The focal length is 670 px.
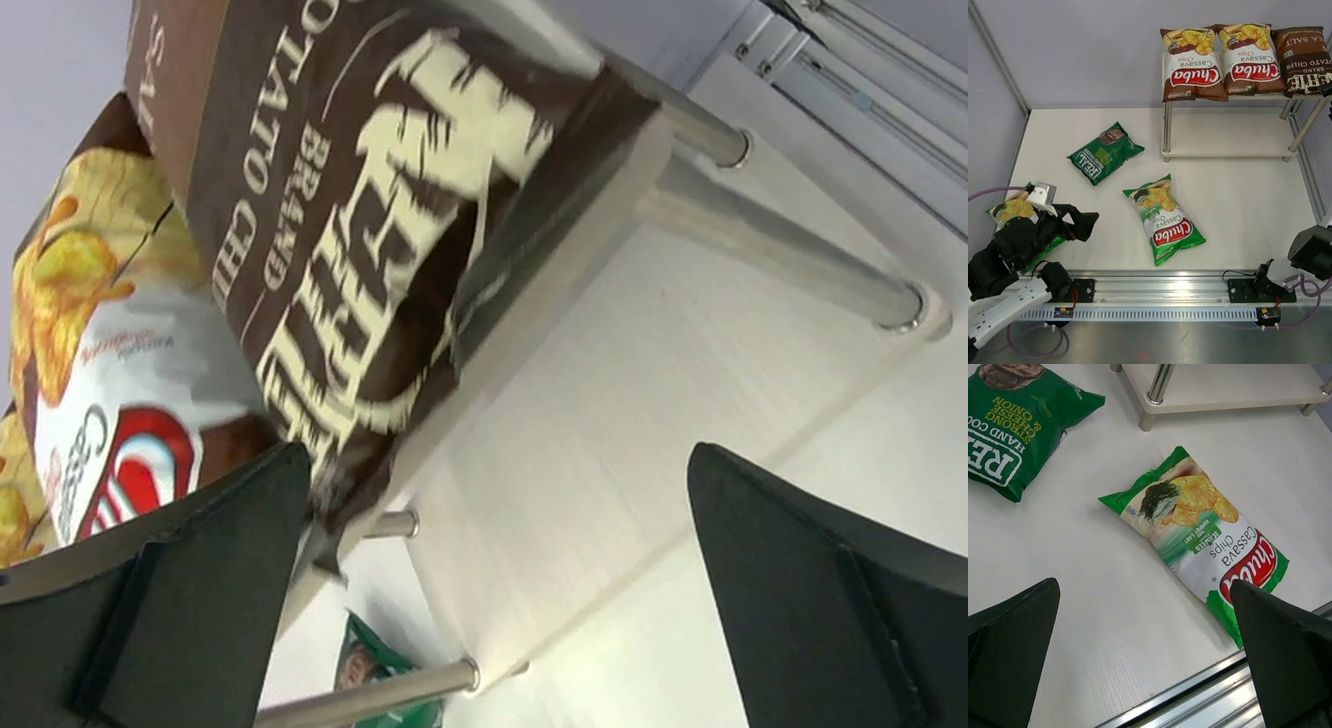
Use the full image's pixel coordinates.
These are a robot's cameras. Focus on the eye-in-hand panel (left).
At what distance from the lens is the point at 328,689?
0.89 metres

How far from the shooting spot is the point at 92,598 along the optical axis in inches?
2.88

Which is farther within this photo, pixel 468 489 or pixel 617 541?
pixel 468 489

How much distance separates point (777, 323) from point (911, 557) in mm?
379

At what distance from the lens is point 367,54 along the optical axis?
0.17 metres

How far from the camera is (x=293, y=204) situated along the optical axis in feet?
0.64

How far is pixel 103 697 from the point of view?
0.07 meters

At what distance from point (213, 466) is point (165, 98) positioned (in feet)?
0.43

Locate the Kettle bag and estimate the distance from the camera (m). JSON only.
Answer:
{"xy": [342, 208], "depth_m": 0.180}

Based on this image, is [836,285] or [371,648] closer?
[836,285]

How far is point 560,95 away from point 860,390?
33.5 cm

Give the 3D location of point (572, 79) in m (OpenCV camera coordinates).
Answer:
(0.020, -0.063, 0.149)

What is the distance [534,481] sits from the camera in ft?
1.89

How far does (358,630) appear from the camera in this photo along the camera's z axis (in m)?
0.79

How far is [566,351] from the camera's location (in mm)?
564

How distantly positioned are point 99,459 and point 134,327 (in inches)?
2.15

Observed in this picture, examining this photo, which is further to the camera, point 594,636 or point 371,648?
point 371,648

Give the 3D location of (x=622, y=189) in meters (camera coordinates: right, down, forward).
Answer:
(0.037, -0.046, 0.177)
